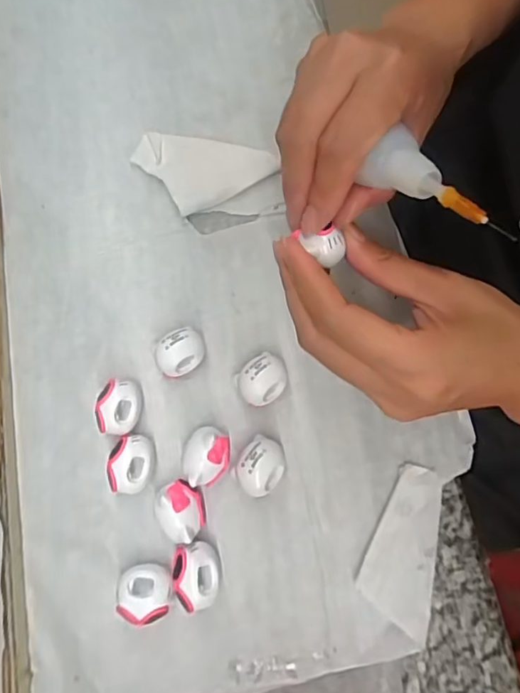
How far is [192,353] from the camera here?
287 mm

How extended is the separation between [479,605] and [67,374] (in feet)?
0.76

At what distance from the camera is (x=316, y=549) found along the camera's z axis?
0.30 m

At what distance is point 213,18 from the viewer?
0.30 meters

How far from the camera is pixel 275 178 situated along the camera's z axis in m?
0.30

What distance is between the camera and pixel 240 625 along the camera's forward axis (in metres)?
0.30

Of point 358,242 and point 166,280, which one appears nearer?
point 358,242

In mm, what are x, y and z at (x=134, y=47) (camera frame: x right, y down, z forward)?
(-80, -186, 301)

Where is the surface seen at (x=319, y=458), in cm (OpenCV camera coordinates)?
(3.0, 4.8, 30.4)

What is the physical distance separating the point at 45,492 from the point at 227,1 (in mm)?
297

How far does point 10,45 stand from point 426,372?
312 millimetres

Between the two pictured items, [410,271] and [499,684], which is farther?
[499,684]

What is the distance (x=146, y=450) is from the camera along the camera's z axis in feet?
0.96

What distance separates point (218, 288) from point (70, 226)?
9.3cm

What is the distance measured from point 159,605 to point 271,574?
53 mm

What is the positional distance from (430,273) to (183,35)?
0.708 feet

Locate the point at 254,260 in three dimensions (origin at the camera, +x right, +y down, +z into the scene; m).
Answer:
(-0.003, -0.051, 0.301)

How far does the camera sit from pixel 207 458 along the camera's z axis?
0.29 meters

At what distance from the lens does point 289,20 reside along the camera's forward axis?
0.30m

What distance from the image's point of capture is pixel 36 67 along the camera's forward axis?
305mm
